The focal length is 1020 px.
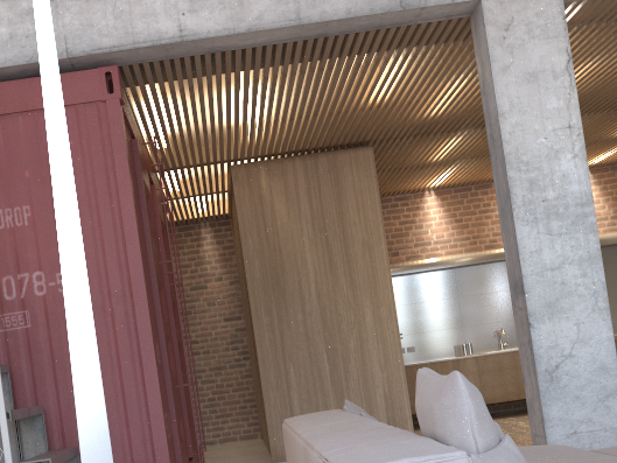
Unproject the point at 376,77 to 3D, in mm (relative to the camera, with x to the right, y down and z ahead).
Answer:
(531, -1219, 8482)

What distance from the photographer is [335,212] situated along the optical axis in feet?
35.1

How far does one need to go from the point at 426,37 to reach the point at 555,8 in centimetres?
99

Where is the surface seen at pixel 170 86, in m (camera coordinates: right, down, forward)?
(-1.04, -1.07, 7.77)

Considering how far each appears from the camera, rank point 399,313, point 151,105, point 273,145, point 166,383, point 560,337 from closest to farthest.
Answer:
1. point 560,337
2. point 166,383
3. point 151,105
4. point 273,145
5. point 399,313

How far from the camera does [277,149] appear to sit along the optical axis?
10565mm

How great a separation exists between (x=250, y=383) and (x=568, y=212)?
8.20 m

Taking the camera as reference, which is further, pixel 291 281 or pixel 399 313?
pixel 399 313

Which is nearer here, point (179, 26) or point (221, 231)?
point (179, 26)

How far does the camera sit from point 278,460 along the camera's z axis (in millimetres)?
10296

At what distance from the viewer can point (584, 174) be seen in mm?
6870

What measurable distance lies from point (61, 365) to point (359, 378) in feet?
14.8

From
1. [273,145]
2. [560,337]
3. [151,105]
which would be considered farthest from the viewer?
[273,145]

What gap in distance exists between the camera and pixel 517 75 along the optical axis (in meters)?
6.93

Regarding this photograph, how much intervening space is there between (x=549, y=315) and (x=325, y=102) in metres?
3.12

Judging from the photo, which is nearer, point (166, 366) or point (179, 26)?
point (179, 26)

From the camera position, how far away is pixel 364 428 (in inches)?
147

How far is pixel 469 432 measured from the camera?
2.85 metres

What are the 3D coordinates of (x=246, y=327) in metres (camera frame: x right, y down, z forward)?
(-0.86, 1.33, 14.18)

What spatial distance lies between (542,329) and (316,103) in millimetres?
3243

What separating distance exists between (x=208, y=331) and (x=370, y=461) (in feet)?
38.9

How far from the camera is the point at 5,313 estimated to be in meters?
6.59

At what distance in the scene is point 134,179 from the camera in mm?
7558
